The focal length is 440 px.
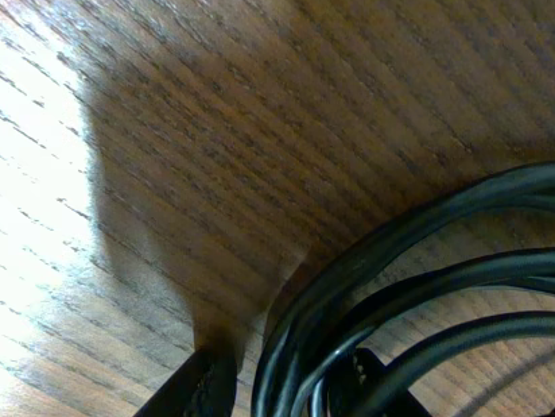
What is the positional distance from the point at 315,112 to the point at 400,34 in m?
0.02

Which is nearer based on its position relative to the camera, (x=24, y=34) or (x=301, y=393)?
(x=24, y=34)

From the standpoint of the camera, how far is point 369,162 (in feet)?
0.25

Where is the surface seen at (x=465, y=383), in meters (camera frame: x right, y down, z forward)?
(0.046, 0.043, 0.105)

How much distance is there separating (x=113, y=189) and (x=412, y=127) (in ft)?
0.17

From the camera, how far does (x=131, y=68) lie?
65 millimetres

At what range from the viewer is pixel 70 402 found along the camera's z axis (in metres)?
0.10

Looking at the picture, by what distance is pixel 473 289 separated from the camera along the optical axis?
88 mm

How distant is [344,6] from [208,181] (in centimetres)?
3.4

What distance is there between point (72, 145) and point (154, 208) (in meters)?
0.02

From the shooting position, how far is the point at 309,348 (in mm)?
86

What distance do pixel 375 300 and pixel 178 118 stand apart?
49 mm

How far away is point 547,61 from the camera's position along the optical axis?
70 millimetres

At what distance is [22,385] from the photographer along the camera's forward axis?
0.09 m

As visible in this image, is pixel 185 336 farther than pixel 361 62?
Yes

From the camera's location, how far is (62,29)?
0.06 m

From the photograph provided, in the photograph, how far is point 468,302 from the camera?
0.09 m

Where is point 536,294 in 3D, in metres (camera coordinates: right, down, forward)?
(0.056, 0.019, 0.092)

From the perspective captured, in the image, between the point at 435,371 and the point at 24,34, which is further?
the point at 435,371

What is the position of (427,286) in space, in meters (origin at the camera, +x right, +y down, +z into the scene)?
(0.029, 0.015, 0.082)

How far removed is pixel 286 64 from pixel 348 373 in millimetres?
59
